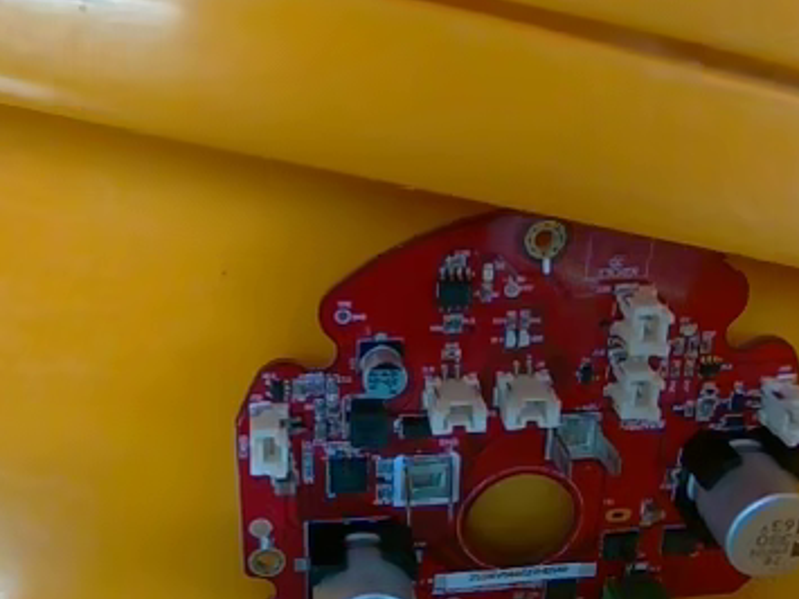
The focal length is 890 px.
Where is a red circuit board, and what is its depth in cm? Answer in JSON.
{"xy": [489, 296], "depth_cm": 13.2}
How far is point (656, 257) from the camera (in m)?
0.133
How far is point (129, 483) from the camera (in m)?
0.145
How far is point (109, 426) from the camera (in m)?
0.142
